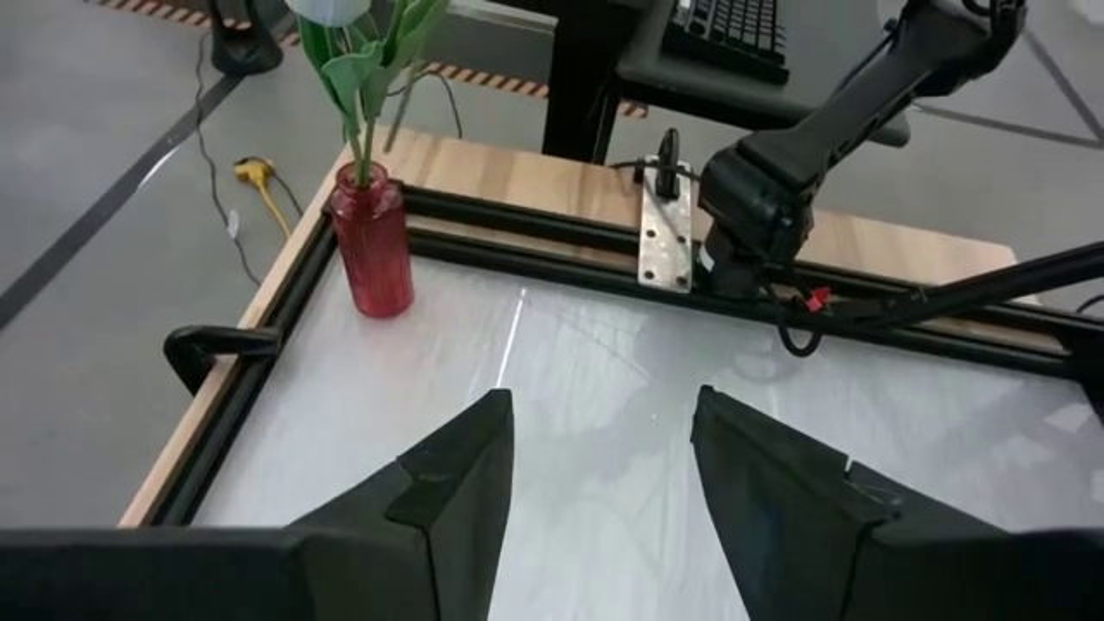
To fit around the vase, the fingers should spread five centimetres.
